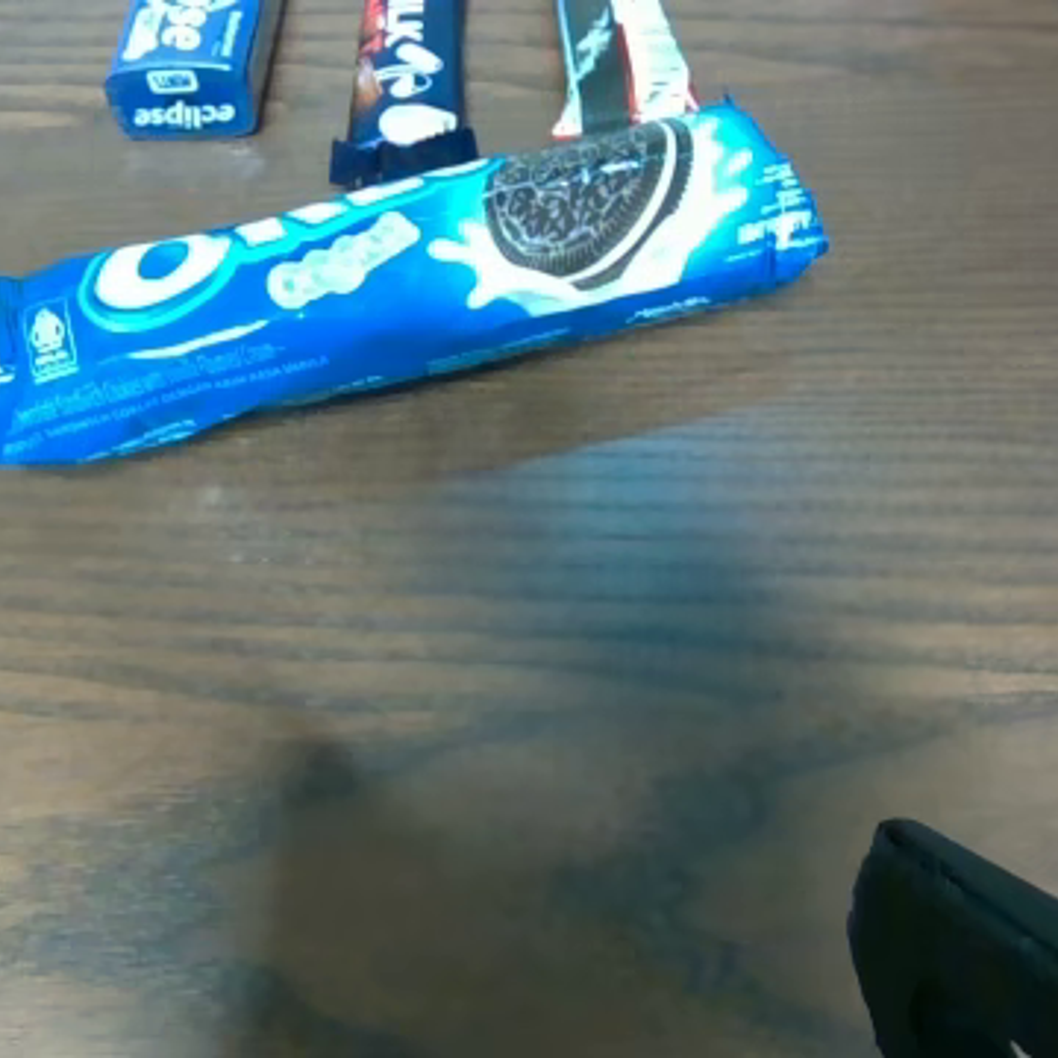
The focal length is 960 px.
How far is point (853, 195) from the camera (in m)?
0.243
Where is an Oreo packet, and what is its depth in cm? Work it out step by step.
Location: (474, 263)
Edges: (362, 190), (406, 379)
Span in the image = sqrt((406 - 362)^2 + (379 - 190)^2) = 194 px
Actual span: about 4.0 cm
Distance from the camera = focal length * actual span / span in the image = 960 * 4.0 / 194 = 19.8 cm
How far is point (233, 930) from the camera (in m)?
0.171
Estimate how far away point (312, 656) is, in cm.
19.5
